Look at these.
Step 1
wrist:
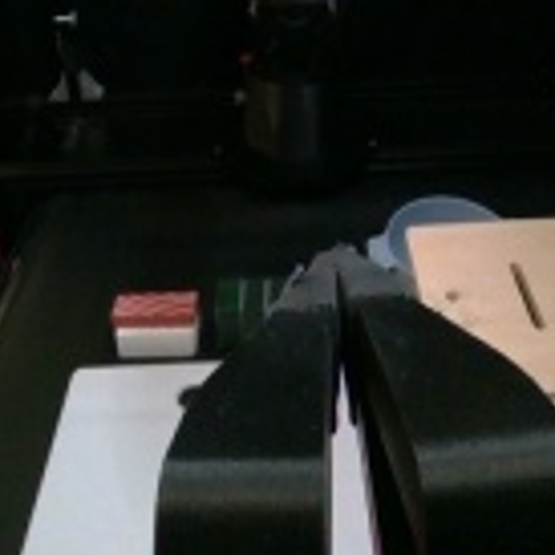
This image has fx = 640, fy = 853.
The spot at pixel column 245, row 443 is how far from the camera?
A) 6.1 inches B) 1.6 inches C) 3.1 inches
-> C)
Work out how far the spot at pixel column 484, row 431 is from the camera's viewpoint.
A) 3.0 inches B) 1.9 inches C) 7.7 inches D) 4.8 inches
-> A)
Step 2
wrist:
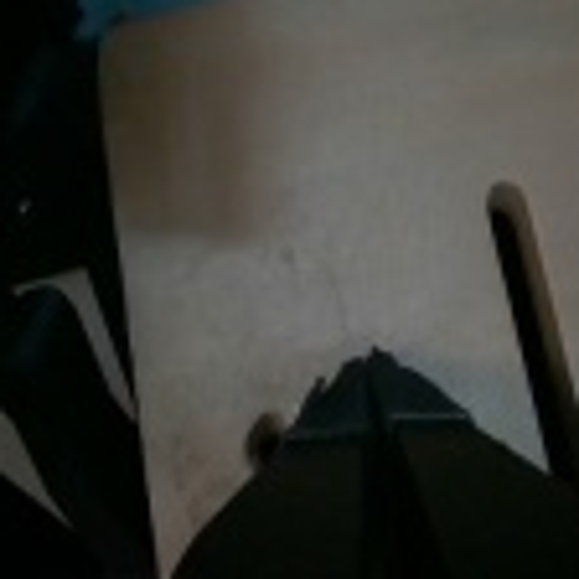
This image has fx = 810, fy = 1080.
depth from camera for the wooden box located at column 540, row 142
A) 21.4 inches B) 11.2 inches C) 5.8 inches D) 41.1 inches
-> C)
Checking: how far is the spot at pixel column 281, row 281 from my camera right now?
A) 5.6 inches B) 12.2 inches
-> A)
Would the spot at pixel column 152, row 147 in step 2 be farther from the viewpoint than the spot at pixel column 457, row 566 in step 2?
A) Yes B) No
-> A)
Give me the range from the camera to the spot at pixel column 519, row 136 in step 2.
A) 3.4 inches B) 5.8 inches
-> B)
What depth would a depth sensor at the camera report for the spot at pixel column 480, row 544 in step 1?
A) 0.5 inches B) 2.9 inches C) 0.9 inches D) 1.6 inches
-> B)
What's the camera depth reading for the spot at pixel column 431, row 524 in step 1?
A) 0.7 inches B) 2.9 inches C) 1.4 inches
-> B)
